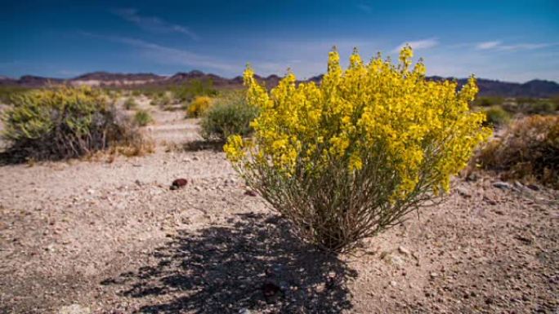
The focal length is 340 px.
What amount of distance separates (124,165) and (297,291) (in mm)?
5134

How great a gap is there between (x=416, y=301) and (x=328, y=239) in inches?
37.6

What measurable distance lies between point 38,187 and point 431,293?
584cm

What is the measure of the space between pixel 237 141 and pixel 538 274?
2884mm

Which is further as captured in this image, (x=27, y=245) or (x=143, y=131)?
(x=143, y=131)

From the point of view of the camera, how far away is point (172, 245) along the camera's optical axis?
371 centimetres

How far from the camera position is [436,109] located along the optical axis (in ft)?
9.21

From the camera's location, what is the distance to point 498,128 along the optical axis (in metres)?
12.5

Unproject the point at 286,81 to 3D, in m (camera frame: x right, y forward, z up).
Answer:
(0.06, 3.05, 0.67)

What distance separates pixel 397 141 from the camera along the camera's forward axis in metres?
2.34

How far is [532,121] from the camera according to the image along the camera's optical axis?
6531mm

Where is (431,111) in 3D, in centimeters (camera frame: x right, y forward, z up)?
(110, 248, 33)

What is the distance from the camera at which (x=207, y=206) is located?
184 inches

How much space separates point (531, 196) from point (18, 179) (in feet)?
26.8

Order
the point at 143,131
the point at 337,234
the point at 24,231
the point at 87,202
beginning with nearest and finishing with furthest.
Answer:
the point at 337,234, the point at 24,231, the point at 87,202, the point at 143,131

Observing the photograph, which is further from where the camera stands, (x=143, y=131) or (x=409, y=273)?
(x=143, y=131)

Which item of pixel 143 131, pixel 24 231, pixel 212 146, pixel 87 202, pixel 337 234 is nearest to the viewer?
pixel 337 234

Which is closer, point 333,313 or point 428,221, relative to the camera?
point 333,313

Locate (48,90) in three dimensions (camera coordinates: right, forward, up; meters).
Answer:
(-5.80, 8.66, 1.68)

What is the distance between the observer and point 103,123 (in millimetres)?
8164

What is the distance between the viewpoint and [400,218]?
439 centimetres

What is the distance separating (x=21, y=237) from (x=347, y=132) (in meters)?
3.74

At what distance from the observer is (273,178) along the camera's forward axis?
9.55 ft
